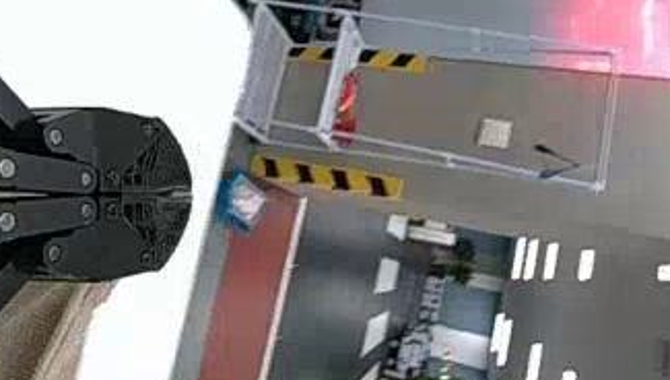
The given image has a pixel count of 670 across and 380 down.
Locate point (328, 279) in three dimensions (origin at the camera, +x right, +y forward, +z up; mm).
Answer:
(-56, 4139, -832)

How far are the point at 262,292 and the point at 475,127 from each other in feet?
5.265

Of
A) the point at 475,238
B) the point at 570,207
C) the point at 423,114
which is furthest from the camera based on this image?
the point at 475,238

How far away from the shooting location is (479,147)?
2000 mm

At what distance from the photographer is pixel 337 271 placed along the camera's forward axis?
4347 millimetres

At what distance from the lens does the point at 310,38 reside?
7.754ft

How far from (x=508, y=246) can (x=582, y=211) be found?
12.904m

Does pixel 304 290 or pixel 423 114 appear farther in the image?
pixel 304 290

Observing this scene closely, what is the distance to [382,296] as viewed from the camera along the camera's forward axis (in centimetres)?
707.4

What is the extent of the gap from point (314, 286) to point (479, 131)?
7.302 ft

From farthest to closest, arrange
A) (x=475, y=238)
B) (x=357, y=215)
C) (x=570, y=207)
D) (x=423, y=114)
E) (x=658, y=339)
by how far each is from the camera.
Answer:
1. (x=475, y=238)
2. (x=357, y=215)
3. (x=658, y=339)
4. (x=423, y=114)
5. (x=570, y=207)

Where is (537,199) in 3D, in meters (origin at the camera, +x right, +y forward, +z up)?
(0.865, 1.896, -0.040)

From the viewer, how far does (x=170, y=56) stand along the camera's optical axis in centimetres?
45.7

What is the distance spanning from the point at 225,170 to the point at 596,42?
5.869ft

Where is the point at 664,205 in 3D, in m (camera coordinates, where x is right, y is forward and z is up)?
(1.322, 1.757, -0.062)

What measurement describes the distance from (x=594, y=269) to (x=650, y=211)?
4150mm

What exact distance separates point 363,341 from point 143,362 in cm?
611.5

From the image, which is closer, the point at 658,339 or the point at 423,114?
the point at 423,114

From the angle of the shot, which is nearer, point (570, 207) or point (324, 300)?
point (570, 207)

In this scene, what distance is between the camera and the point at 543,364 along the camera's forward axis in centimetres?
701.5

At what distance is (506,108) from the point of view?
200.5 cm

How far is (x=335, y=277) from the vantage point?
14.182ft

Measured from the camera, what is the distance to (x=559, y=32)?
2037 mm
